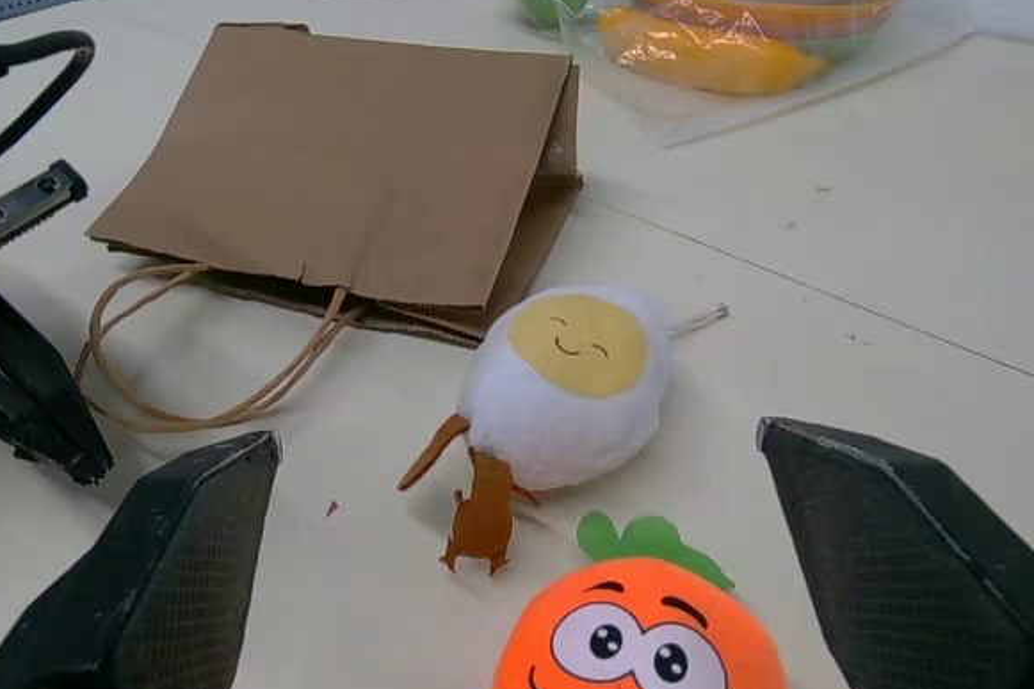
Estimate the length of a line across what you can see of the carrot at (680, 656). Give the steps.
Real span: about 6.6 cm
Edges: (502, 656), (778, 656)
Span in pixels = 778 - 502 = 276 px
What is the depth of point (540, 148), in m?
0.32
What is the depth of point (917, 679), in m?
0.07
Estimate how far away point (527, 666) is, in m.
0.17
